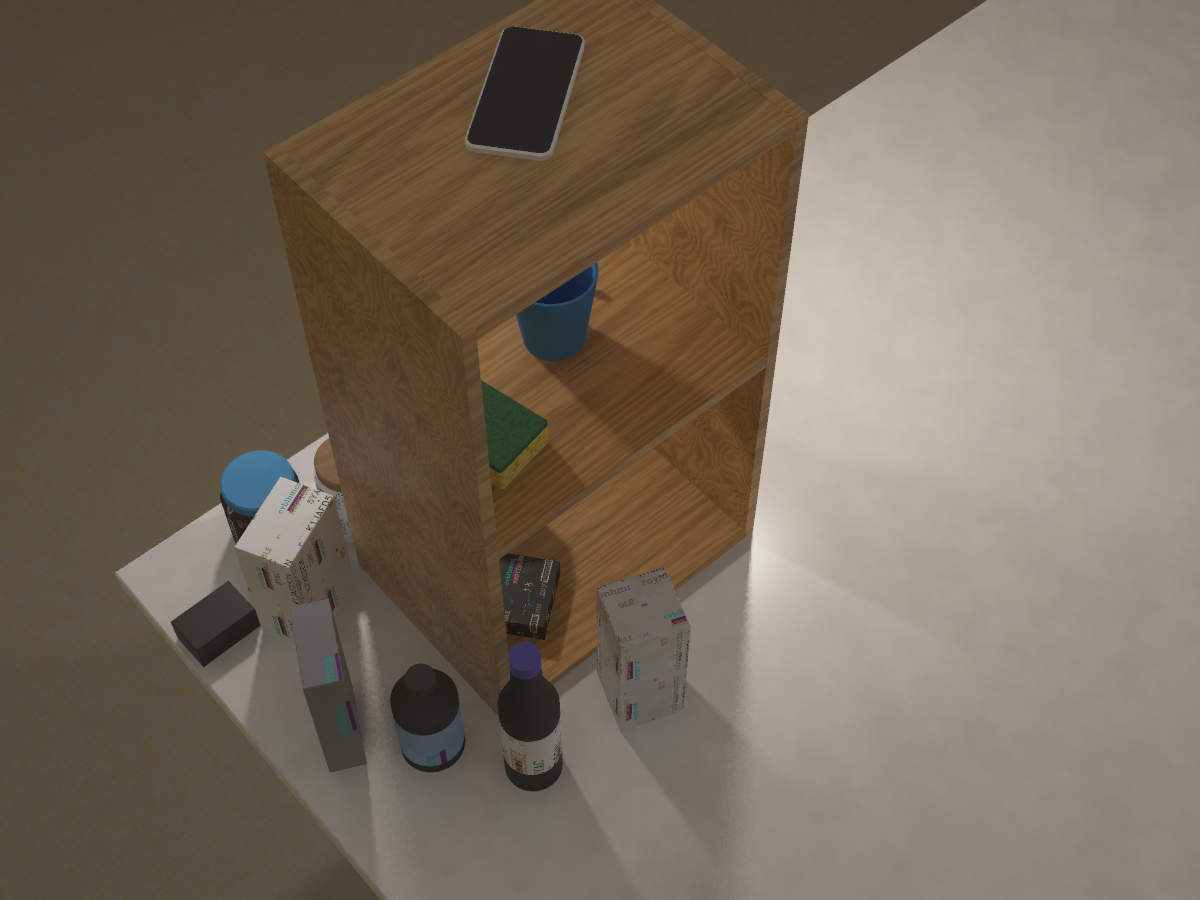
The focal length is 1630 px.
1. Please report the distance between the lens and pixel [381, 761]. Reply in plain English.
Depth: 1.69 m.
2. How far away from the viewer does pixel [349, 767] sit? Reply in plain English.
The camera is 1.68 m from pixel [349, 767].
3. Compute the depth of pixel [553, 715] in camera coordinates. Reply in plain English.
It's about 1.56 m away.
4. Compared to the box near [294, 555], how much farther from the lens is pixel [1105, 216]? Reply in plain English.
Something like 0.50 m.
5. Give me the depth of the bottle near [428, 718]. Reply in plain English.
It's roughly 1.59 m from the lens.
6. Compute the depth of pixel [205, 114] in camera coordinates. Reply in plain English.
3.21 m or so.
